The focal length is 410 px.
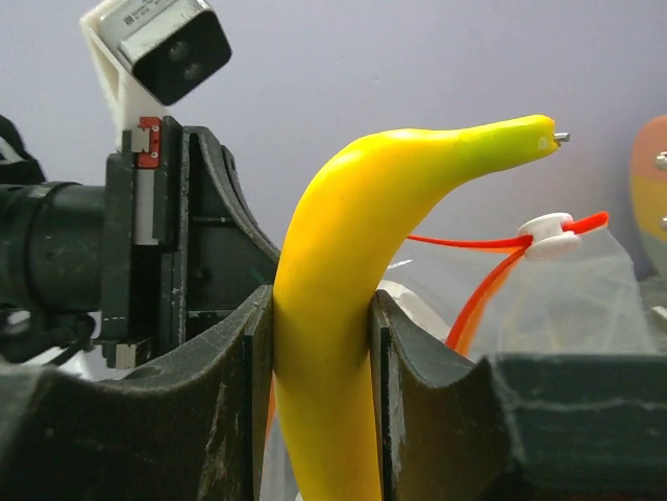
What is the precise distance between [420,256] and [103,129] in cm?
45.4

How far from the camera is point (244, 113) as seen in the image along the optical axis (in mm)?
527

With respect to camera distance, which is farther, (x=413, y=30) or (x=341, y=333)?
(x=413, y=30)

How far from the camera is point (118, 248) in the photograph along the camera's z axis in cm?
14.8

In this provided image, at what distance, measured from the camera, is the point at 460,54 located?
546mm

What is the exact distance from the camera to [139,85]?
0.515 feet

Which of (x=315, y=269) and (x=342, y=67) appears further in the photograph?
(x=342, y=67)

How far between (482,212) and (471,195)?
3.0 centimetres

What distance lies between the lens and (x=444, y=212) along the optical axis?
0.59 meters

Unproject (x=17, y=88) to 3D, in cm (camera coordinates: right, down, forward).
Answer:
(-39.3, -19.3, 49.1)

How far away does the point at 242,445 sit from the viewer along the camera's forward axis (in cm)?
9.3

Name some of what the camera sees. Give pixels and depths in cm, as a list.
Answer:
- yellow banana [361, 282]: 12.5 cm

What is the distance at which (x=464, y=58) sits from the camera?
0.55 meters

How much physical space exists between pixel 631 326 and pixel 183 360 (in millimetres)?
616

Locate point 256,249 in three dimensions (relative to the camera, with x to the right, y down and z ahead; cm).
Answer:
(-3.6, 0.1, 17.4)

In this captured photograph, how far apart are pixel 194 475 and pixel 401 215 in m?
0.08

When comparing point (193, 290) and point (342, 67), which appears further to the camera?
point (342, 67)

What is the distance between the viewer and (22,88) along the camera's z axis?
49.2 cm
